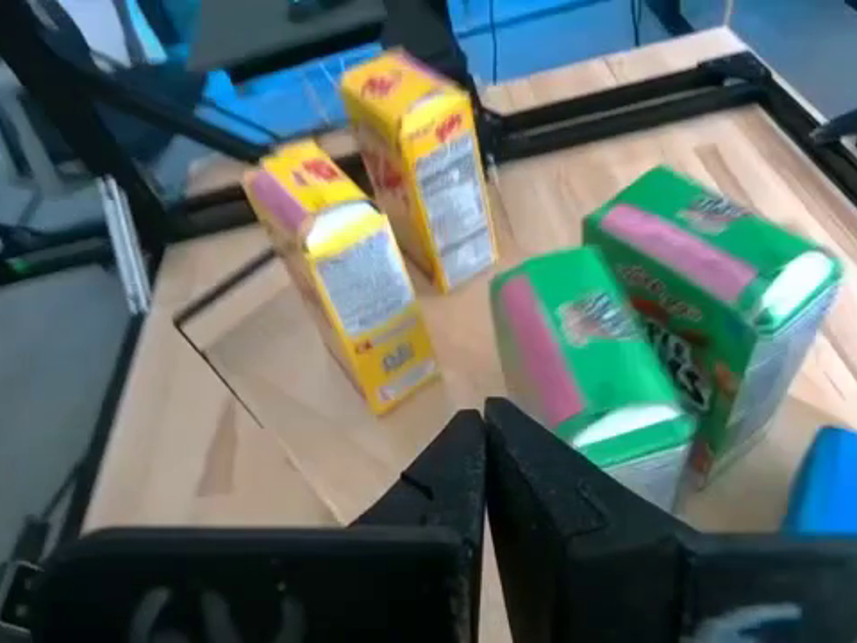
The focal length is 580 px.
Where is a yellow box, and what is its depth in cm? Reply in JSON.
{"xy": [331, 233], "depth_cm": 23.5}
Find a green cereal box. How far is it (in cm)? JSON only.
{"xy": [731, 283], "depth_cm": 17.5}
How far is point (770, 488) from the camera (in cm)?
25.6
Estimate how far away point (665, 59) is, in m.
0.742
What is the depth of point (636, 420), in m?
0.151
